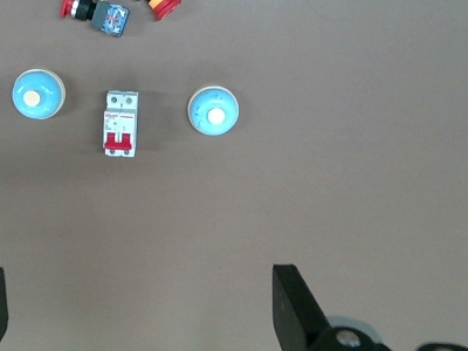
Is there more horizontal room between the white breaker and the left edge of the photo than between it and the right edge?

No.

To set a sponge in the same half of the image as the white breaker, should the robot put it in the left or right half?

Left.

